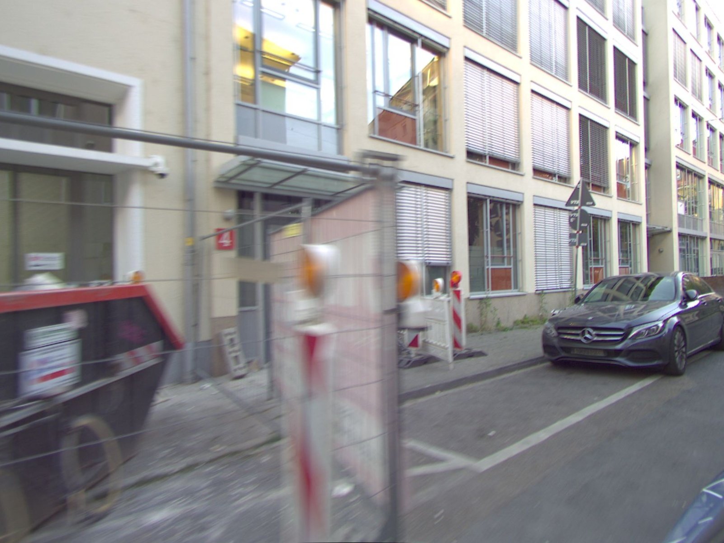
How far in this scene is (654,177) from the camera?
73.9 feet

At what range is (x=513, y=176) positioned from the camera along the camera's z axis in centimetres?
1199

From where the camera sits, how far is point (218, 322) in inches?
261

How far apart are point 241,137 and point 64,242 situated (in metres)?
5.39

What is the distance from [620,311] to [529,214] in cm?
656

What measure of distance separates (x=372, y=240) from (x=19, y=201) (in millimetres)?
5429

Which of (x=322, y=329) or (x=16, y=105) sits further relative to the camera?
(x=322, y=329)

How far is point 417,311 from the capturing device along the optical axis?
7319 mm

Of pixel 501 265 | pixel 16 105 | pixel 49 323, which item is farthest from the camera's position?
pixel 501 265

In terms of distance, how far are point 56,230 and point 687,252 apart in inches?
1072

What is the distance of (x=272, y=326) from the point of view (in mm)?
5456

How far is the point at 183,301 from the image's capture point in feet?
21.0

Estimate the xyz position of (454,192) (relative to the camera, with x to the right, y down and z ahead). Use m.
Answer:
(2.13, -1.75, 10.40)

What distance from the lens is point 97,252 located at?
20.0ft

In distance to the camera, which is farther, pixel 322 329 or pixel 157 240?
pixel 322 329

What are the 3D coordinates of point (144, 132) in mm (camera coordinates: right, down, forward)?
(-774, -477, 1585)

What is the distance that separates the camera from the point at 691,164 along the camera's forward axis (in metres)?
23.5

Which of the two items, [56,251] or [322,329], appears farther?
[322,329]

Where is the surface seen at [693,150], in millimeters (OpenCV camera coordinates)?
(16961, -5980, 23192)

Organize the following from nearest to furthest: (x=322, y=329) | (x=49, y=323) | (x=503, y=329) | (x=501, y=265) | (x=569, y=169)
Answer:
1. (x=49, y=323)
2. (x=322, y=329)
3. (x=503, y=329)
4. (x=501, y=265)
5. (x=569, y=169)

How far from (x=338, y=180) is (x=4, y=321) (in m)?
6.13

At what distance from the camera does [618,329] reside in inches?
263

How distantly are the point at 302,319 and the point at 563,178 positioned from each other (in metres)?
10.9
